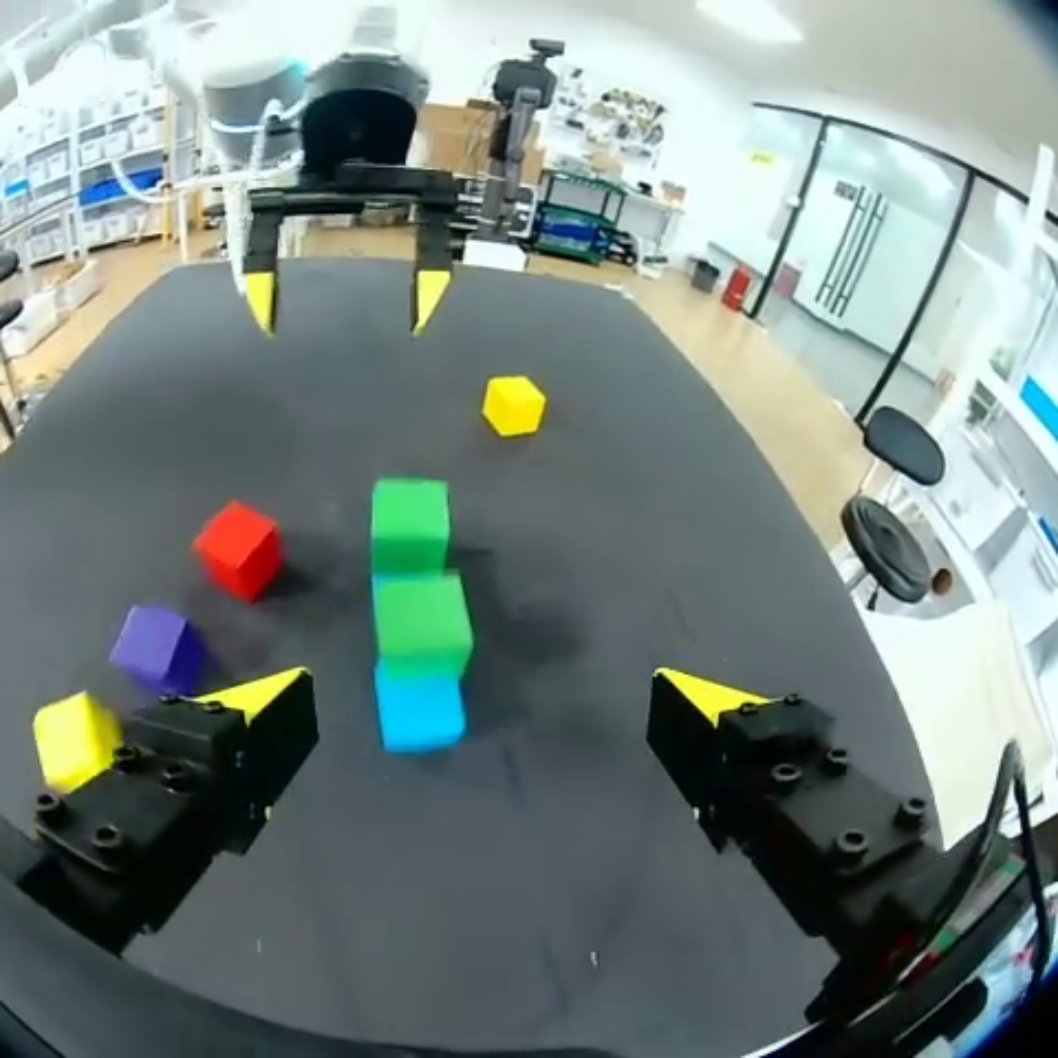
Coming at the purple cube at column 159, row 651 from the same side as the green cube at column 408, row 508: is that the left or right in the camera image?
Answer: Right
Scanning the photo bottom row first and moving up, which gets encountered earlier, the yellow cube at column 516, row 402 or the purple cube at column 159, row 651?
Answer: The purple cube
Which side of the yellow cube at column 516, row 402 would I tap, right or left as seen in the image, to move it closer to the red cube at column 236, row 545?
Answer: Right
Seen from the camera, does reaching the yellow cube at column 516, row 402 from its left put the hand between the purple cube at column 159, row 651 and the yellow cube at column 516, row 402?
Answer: Yes
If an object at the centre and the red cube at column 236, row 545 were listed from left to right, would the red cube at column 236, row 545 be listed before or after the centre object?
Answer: Before
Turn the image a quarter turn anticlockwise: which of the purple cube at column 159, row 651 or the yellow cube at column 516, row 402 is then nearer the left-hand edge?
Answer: The yellow cube
